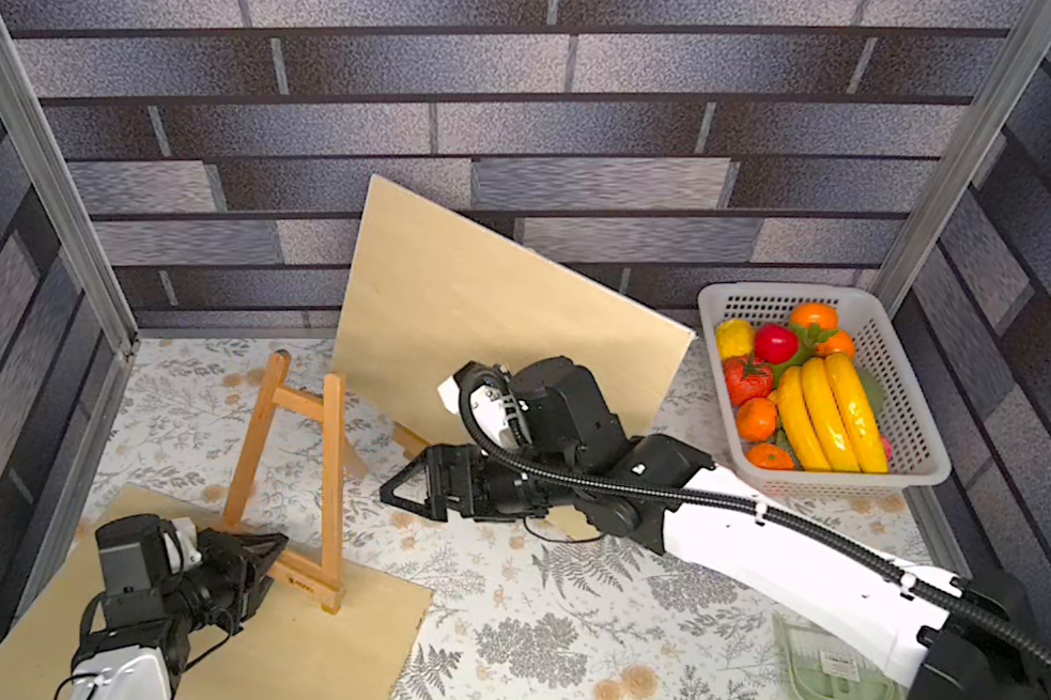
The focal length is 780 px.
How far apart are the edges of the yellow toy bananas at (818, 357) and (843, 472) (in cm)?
15.5
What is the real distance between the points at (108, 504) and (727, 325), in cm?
91.2
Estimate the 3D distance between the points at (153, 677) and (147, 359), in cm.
70.4
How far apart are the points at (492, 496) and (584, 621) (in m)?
0.34
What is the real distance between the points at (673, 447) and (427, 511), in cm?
21.5
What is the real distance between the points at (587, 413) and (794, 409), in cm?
55.8
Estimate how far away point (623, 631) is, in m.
0.92
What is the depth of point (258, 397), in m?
0.82
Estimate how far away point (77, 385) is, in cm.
116.0
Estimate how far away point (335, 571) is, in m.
0.84
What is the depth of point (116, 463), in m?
1.08
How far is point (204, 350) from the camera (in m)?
1.22
